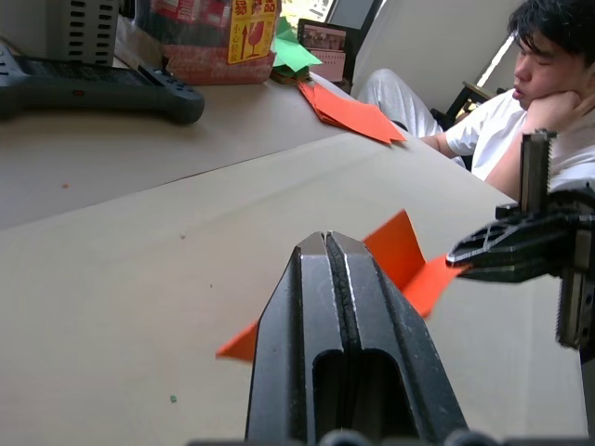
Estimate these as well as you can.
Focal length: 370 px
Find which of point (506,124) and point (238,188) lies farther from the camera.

point (506,124)

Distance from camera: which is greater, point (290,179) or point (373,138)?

point (373,138)

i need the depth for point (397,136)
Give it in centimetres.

68.7 cm

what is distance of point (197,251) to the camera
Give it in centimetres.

27.5 cm

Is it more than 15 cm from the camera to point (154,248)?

yep

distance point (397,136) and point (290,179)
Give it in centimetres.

36.0 cm

